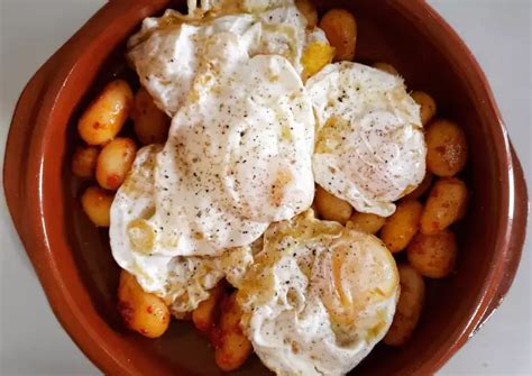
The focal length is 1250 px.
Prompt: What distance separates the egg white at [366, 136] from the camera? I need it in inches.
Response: The camera is 25.2 inches from the egg white at [366, 136].

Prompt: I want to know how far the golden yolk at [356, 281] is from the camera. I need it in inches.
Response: 25.0 inches, roughly.

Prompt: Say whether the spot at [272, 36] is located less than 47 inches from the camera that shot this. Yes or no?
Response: Yes.

